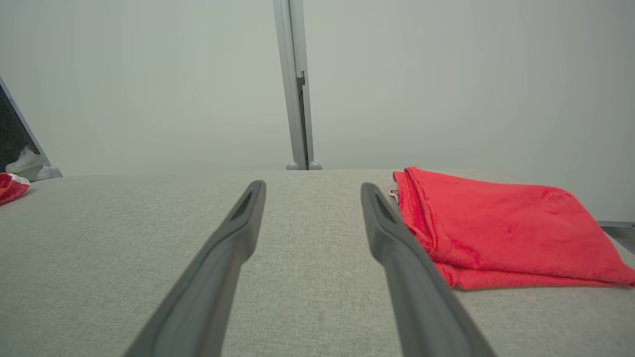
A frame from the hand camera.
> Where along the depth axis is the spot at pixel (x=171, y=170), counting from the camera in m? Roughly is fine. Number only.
0.82
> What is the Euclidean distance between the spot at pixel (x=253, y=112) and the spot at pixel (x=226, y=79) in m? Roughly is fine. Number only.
0.11
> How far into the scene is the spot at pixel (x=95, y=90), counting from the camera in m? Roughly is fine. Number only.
0.71
